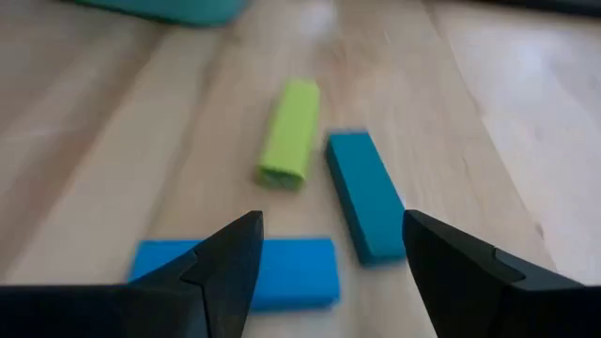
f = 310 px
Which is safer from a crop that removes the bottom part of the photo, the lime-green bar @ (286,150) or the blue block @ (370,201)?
the lime-green bar
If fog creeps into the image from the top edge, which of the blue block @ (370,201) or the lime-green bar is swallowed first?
the lime-green bar
